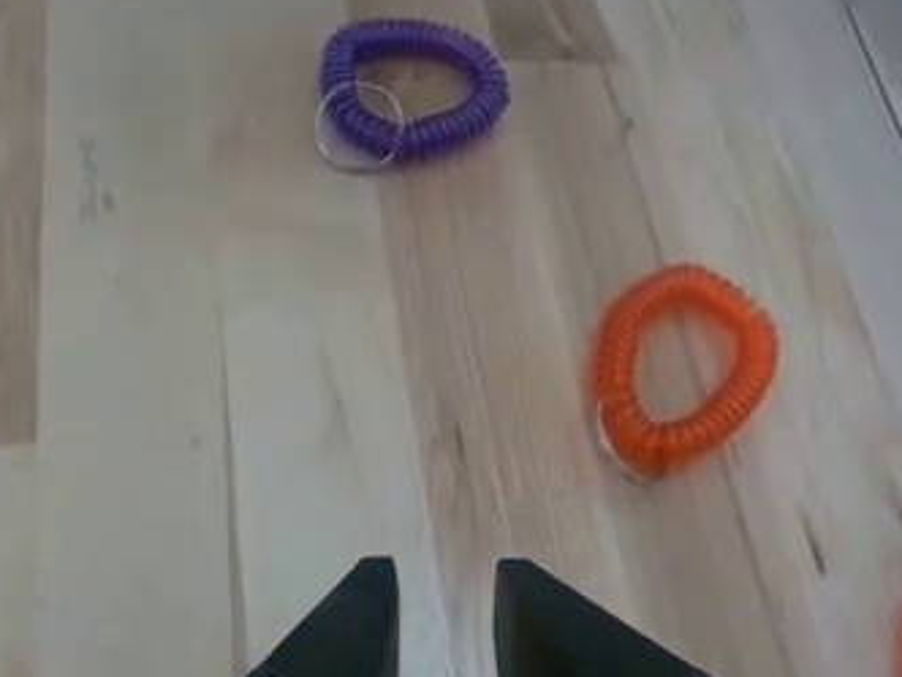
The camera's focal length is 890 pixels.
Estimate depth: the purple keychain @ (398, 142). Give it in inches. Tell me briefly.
Along the camera's viewing axis, the purple keychain @ (398, 142) is 9 in out.
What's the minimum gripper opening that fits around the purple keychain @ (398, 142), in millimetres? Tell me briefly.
To fit around the purple keychain @ (398, 142), the fingers should spread 53 mm.
